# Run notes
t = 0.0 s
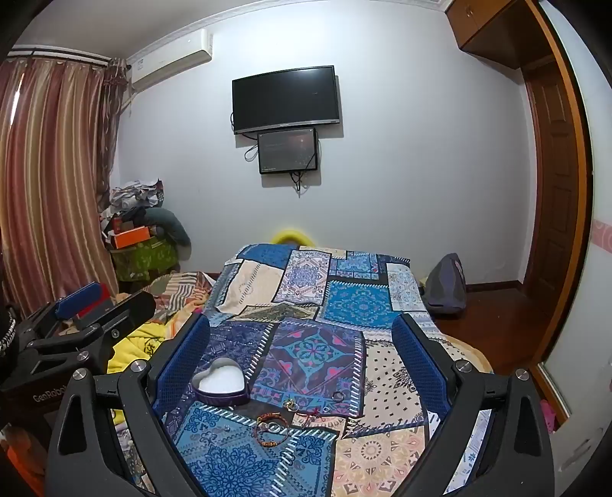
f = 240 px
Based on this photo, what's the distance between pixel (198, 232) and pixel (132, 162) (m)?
1.00m.

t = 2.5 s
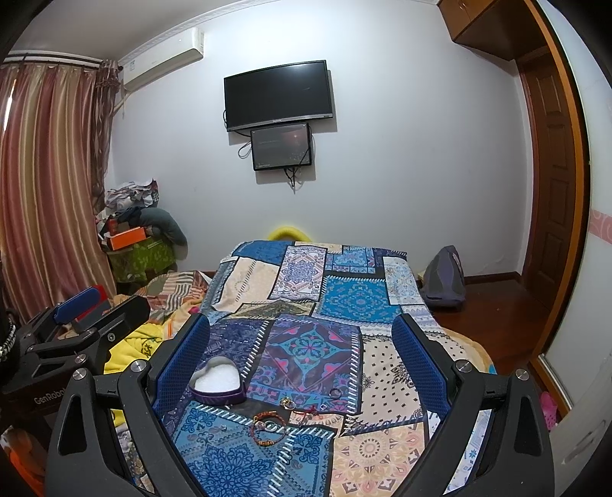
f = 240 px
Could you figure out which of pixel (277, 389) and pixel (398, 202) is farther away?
Pixel (398, 202).

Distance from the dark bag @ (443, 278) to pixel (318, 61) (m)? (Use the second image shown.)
1.67m.

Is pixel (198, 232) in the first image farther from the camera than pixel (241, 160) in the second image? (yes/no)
Yes.

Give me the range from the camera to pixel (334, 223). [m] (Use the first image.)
1.62m.

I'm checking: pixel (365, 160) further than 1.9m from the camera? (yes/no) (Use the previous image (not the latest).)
No.

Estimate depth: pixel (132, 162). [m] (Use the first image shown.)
1.70m.

